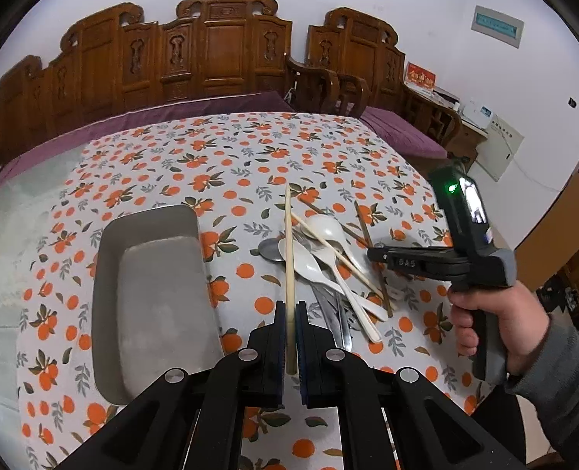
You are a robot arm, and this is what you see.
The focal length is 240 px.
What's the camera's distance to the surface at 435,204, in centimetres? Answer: roughly 45.1 centimetres
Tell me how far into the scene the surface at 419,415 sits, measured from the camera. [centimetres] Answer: roughly 4.0 centimetres
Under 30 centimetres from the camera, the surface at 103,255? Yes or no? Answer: yes
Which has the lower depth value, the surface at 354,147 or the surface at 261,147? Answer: the surface at 261,147
